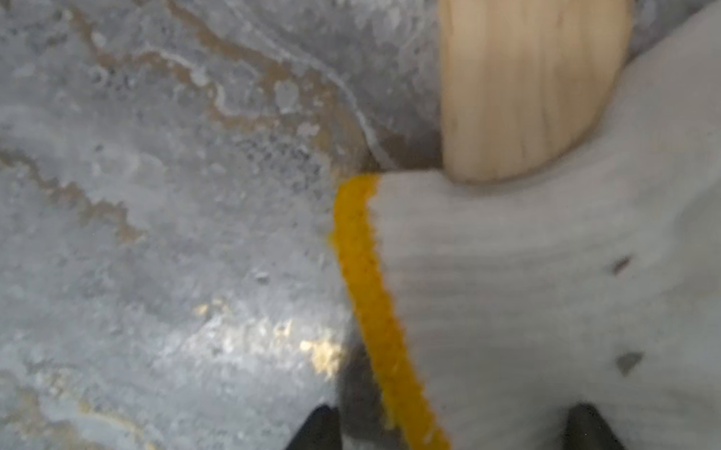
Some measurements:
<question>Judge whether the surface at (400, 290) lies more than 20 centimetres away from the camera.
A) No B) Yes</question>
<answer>A</answer>
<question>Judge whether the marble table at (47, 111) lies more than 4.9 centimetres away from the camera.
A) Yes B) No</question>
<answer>A</answer>
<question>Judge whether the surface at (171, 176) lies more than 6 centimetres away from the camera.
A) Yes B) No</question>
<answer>A</answer>
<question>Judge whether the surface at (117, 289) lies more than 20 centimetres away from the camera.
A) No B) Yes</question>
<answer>A</answer>
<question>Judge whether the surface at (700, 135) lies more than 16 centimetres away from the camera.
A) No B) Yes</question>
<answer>A</answer>
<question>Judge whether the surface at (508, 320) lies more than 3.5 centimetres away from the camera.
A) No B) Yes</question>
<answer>B</answer>
